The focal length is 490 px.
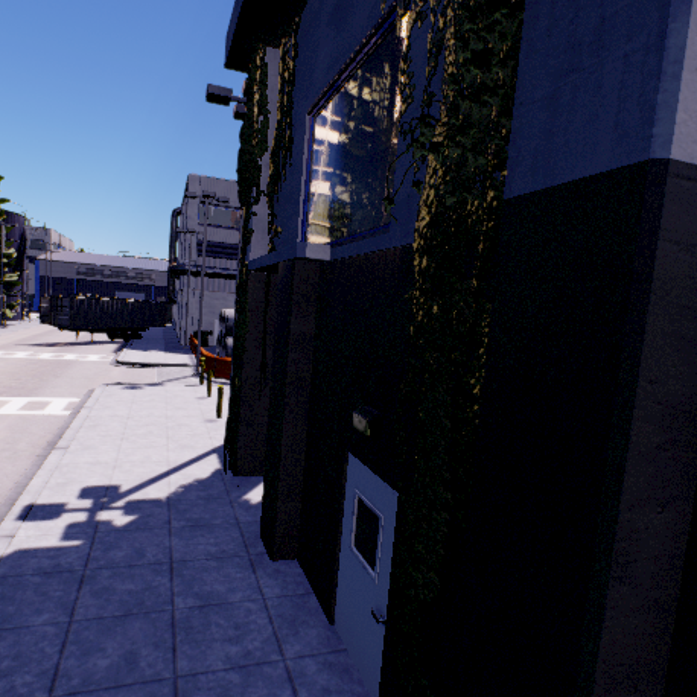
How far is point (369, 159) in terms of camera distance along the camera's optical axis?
6.41m

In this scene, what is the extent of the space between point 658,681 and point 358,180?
6.00 metres

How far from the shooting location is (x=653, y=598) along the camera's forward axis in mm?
2274

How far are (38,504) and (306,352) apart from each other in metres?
6.26

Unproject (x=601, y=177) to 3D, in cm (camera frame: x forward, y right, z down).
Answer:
(225, 113, -77)

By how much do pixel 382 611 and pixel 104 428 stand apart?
12.4 meters

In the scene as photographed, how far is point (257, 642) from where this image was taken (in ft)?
19.7

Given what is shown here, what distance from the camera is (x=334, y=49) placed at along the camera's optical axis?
760 centimetres

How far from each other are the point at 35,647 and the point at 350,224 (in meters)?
6.59

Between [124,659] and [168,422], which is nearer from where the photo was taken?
[124,659]

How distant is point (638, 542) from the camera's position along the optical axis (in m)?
2.20

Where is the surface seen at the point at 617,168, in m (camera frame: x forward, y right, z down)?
(2.18, 1.16, -0.78)

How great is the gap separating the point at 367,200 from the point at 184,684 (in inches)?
240

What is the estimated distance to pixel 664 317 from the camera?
6.90 feet

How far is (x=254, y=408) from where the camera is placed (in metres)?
11.7

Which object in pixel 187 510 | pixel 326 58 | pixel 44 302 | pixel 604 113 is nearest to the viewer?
pixel 604 113

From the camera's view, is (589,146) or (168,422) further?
(168,422)

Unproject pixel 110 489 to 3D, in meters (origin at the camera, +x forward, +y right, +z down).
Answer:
(10.20, -5.14, 3.03)

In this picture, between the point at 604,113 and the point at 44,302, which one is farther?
the point at 44,302

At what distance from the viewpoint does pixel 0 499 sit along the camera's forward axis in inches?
384

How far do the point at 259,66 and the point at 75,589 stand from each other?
10.6 meters

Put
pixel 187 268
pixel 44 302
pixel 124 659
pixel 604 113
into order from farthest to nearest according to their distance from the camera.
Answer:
1. pixel 187 268
2. pixel 44 302
3. pixel 124 659
4. pixel 604 113

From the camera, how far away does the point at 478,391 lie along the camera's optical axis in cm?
353
